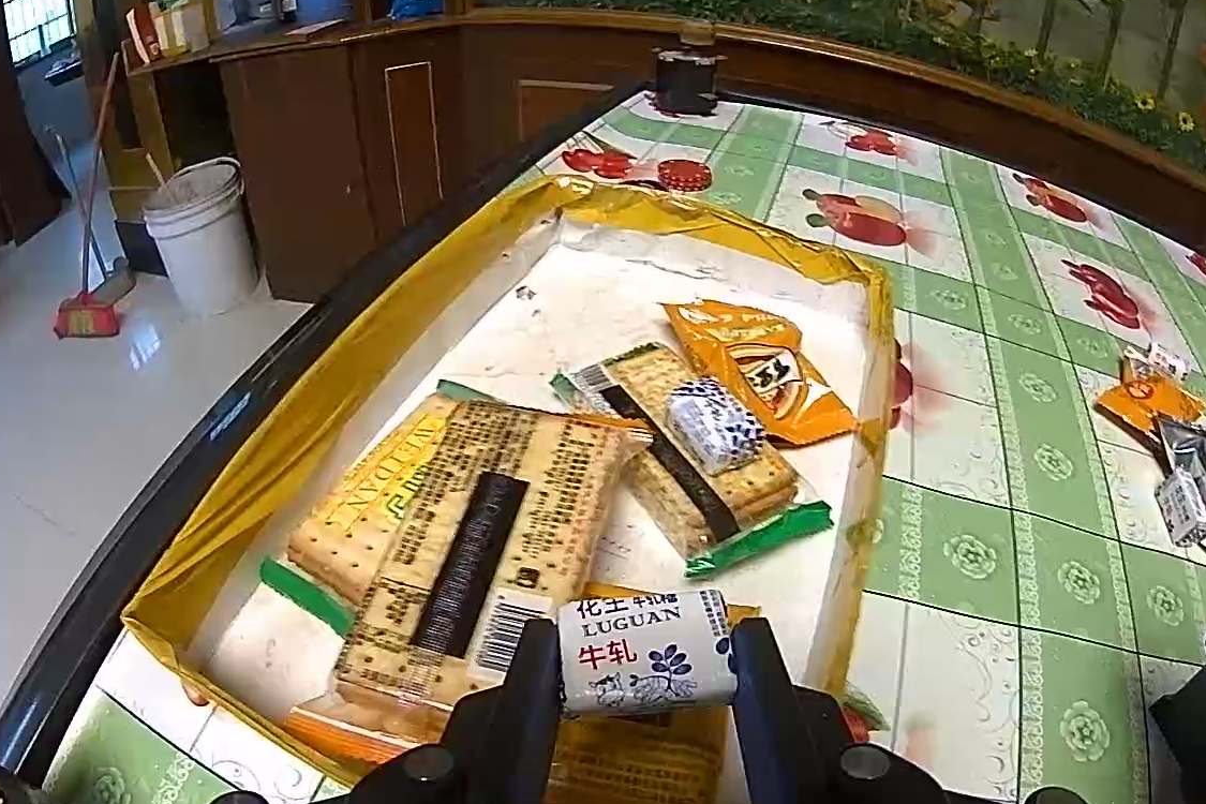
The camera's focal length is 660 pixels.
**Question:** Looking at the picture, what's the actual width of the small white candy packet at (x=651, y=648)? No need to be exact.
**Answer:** ~30 mm

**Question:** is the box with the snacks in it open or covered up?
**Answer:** it's open at the top.

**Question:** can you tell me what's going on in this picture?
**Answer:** a gripper is holding a small white wrapped candy over a yellow-edged box of packaged crackers and snacks on a table with a green and white patterned cover.

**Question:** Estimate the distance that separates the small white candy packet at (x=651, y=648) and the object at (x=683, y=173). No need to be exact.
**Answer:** ~399 mm

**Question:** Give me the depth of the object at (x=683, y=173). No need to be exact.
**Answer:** ~433 mm

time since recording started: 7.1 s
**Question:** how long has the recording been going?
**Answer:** 7.1 seconds

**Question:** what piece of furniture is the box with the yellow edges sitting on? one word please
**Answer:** table

